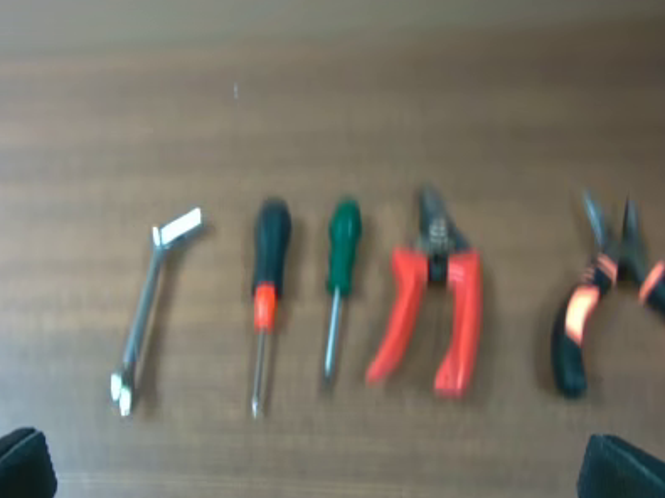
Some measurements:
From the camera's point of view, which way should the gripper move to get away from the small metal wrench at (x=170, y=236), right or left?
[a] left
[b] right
b
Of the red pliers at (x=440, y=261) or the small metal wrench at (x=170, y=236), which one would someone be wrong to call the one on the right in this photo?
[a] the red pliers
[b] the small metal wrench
b
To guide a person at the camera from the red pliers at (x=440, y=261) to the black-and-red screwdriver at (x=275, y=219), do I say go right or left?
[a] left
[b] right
a
